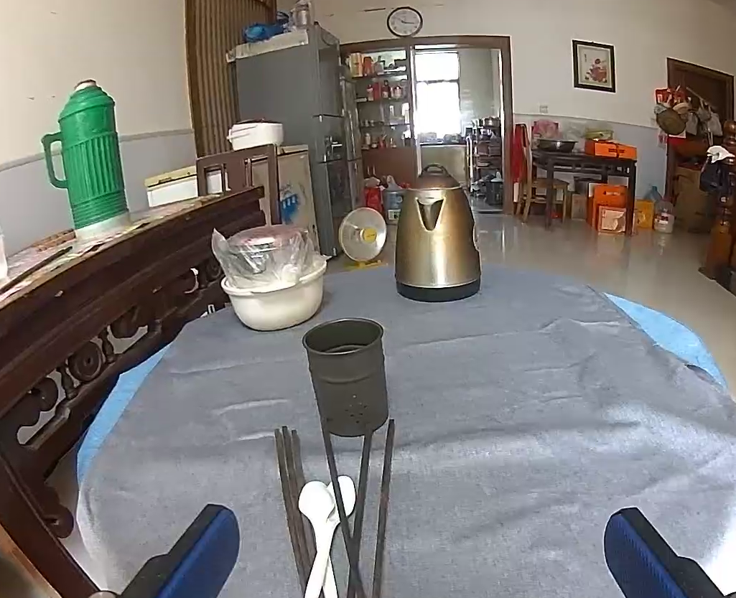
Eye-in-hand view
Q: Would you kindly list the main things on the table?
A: On the table are a kettle, a dark cylindrical holder, a white bowl with a plastic bag, some chopsticks and white spoons.
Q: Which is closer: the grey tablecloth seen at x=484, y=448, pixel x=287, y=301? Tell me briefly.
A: Looks like the grey tablecloth seen at x=484, y=448.
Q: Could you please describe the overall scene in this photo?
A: The photo shows a room in a home, with a cloth-covered table in the foreground holding tableware and a metallic kettle. A carved dark wooden piece of furniture stands along the left side, and a fridge, shelves and a bright doorway are visible at the back. Two blue-and-black gripper parts reach in from the bottom edge.
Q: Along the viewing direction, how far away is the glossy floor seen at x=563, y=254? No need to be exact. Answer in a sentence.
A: It's about 10 feet away.
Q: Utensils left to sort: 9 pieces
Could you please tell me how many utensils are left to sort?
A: There are 9 pieces left to sort.
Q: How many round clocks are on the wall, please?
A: One clock.
